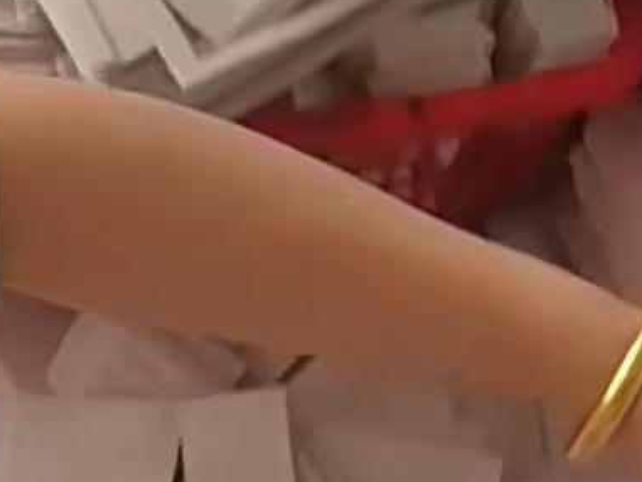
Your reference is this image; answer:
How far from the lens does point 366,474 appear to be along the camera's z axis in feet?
1.74

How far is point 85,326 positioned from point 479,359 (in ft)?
0.94

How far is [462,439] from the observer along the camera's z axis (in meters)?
0.56

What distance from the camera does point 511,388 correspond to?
14.06 inches

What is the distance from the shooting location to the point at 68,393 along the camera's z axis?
0.58 m

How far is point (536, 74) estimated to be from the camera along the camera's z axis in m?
0.52

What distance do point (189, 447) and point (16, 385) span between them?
103 mm

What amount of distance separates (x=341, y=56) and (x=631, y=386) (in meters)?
0.22

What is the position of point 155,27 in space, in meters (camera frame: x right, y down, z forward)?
(-0.065, -0.084, 0.461)

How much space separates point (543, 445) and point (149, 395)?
0.19m

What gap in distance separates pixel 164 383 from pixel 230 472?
0.188ft

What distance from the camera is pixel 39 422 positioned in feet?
1.89

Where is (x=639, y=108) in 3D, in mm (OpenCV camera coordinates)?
(168, -70, 605)

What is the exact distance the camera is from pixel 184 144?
1.136 feet

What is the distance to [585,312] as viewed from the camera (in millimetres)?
346

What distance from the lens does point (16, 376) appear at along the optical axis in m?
0.59

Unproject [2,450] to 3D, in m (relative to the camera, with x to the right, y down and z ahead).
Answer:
(-0.154, 0.101, 0.575)

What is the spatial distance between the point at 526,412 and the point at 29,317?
0.835 feet
